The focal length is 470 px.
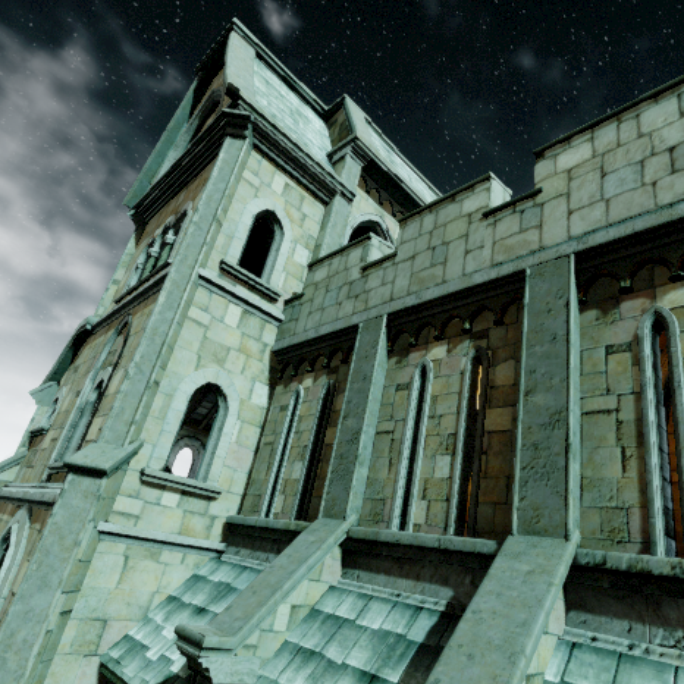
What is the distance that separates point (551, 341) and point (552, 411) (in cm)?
88

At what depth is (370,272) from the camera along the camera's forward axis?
8.93 metres

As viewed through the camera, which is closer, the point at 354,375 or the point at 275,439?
the point at 354,375

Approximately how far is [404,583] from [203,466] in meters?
4.94

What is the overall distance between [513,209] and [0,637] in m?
9.26

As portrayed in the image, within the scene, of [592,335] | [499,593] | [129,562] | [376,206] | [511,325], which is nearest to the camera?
[499,593]

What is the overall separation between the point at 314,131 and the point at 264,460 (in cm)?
1026

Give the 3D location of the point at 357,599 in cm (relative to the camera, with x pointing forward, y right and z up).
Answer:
(575, 21, -322)

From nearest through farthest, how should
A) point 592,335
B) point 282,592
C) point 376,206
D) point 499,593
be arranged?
point 499,593
point 592,335
point 282,592
point 376,206

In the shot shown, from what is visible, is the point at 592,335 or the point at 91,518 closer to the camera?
the point at 592,335

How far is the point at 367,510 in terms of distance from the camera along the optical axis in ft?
21.8

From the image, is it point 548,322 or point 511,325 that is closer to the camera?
point 548,322

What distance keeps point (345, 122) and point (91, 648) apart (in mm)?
14005

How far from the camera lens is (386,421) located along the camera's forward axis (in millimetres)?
7139

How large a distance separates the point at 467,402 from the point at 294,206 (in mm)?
7636

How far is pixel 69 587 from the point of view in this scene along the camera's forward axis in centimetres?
718

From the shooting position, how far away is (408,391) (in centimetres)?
707

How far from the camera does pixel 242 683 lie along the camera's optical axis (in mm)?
5191

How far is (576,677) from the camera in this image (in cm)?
355

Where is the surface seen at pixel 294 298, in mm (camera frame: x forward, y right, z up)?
(10774, -1020, 958)

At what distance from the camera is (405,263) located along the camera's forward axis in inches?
322

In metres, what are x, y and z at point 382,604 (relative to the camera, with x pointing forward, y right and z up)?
(5.46, 0.50, -3.13)

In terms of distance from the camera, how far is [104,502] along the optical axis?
773cm
